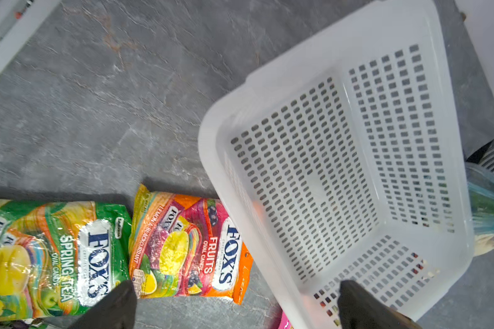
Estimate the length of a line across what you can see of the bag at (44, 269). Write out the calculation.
Actual span ≈ 12.0 cm
Edge pixels: (39, 202), (49, 316)
Apparent span = √((49 − 39)² + (316 − 202)²) = 114 px
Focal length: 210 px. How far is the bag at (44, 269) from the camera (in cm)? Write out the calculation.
Distance from the camera = focal length × actual span / apparent span = 210 × 12.0 / 114 = 22.1 cm
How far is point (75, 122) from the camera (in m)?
0.23
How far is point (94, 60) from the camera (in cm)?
22.3
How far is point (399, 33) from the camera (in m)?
0.22
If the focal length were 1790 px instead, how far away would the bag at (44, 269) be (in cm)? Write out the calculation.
Distance from the camera = focal length × actual span / apparent span = 1790 × 12.0 / 114 = 188.4 cm
